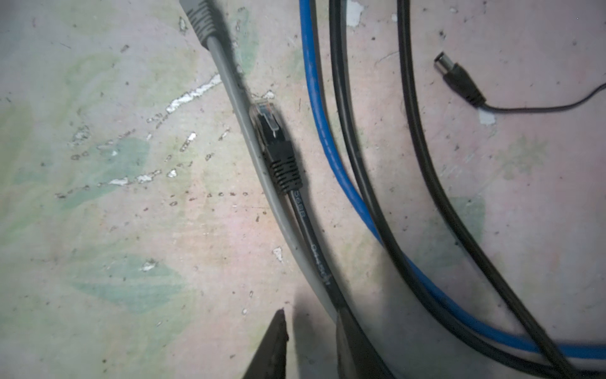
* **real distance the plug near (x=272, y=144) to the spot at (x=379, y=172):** 59 mm
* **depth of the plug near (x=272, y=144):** 100 mm
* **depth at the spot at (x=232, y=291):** 108 mm
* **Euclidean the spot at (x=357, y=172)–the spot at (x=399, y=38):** 75 mm
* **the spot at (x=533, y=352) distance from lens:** 121 mm
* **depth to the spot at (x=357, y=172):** 112 mm
